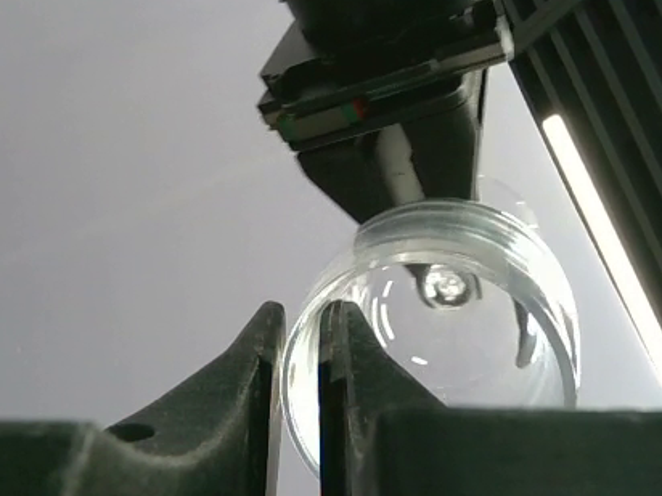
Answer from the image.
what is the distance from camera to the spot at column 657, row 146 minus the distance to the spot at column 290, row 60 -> approx. 1.819 metres
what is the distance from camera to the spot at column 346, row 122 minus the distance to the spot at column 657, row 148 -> approx. -1.833 metres
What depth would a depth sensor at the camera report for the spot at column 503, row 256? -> approx. 0.178 metres
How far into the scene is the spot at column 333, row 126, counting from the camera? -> approx. 0.196 metres
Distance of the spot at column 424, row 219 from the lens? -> approx. 0.191 metres
